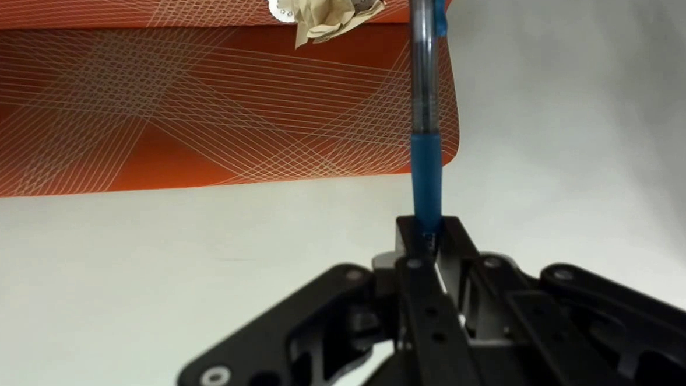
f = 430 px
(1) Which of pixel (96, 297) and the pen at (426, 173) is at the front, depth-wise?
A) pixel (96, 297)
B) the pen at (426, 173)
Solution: B
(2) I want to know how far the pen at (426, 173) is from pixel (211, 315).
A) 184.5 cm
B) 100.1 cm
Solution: B
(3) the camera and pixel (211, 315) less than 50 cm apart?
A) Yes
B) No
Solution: B
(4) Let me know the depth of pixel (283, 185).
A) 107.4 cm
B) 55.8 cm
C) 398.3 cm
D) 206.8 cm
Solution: A
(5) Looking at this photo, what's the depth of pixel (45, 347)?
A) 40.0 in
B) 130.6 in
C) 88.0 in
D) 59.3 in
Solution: A
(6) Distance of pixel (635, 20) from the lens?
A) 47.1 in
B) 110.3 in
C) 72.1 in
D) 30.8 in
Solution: A
